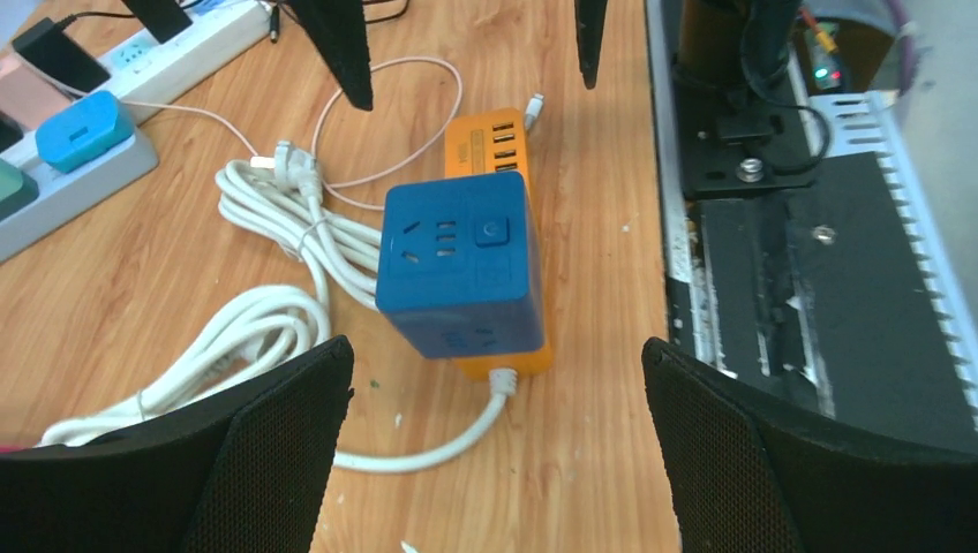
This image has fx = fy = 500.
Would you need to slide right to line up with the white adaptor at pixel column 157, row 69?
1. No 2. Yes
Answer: 1.
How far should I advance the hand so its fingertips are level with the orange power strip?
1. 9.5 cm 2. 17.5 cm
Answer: 2.
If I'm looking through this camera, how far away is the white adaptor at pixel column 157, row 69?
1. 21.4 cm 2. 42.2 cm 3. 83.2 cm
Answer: 2.
